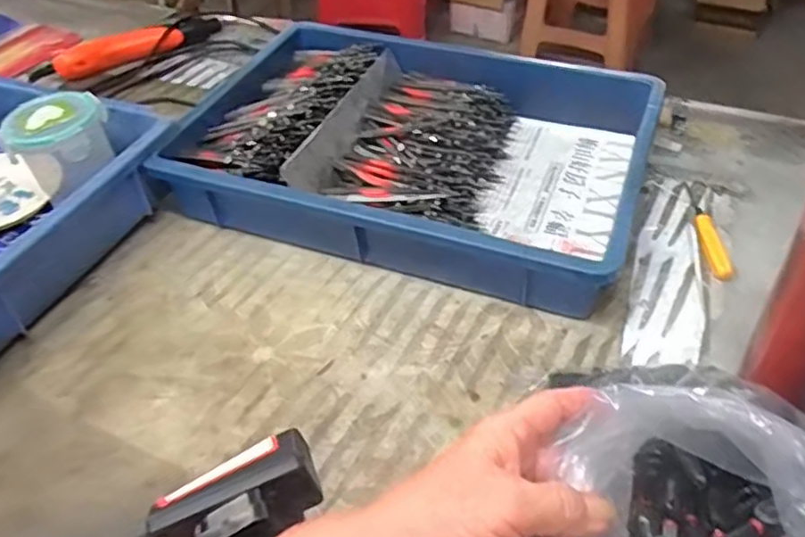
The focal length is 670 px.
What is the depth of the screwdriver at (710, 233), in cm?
61.8
